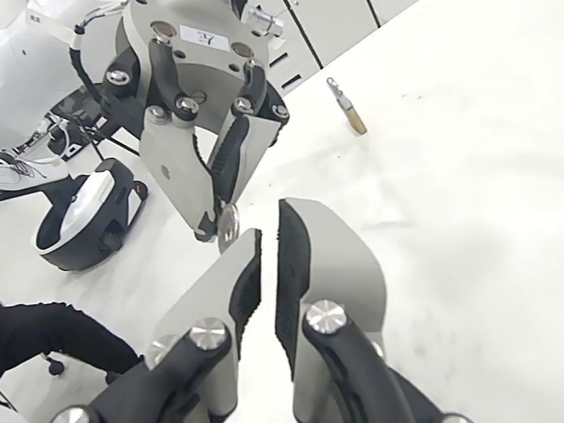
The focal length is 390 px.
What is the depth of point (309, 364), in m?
0.085
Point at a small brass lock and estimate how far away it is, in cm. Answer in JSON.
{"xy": [351, 113], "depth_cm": 42.0}
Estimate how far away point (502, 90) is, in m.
0.335
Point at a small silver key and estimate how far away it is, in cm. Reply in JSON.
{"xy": [230, 222], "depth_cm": 14.8}
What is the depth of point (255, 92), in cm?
18.0
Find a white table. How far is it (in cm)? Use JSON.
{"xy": [538, 140], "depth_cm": 27.9}
